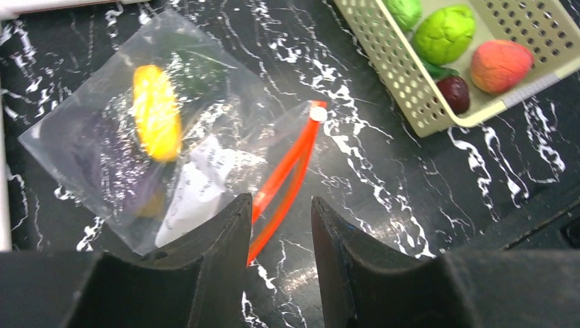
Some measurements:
What's the camera depth reading for the green round fruit located at [446, 31] in millimetres? Just the number.

355

left or right for the green round fruit located at [446, 31]

right

